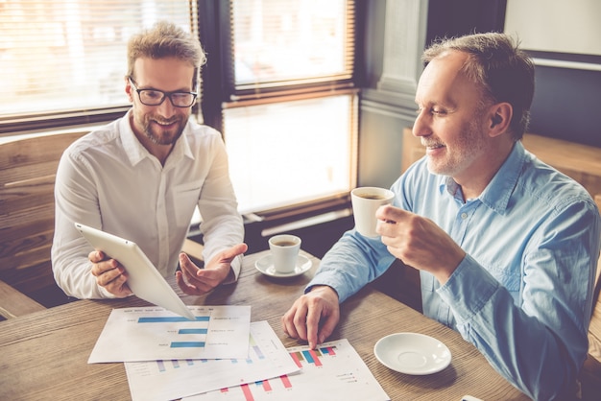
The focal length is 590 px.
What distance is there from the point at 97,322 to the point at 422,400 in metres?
0.77

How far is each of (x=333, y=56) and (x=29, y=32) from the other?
4.99 feet

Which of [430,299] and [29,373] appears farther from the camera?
[430,299]

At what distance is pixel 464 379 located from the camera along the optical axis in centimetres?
119

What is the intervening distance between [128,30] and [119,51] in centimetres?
10

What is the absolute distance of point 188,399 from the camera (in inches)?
43.8

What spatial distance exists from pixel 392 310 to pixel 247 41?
5.88 feet

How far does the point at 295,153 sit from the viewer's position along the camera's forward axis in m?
3.20

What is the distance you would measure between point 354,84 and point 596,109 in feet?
4.11

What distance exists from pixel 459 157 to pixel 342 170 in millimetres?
1956

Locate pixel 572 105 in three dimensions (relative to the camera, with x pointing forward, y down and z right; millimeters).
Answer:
(2588, -418, 1191)

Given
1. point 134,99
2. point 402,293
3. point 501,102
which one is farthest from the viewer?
point 402,293

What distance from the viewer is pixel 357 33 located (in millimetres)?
3189

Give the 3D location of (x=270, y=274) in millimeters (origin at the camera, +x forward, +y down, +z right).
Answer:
(1622, 204, -83)

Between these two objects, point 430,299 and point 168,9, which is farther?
point 168,9

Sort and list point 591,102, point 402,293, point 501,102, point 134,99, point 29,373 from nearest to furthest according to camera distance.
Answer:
point 29,373 < point 501,102 < point 134,99 < point 591,102 < point 402,293

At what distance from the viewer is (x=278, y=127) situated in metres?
3.10

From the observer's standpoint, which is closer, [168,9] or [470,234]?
[470,234]

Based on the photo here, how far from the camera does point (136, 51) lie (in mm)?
1875

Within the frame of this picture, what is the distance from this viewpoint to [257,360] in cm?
125

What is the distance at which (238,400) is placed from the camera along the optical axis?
111 centimetres

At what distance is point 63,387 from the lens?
117 cm

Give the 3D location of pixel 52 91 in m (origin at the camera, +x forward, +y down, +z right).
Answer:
(2.40, -0.44, -1.01)
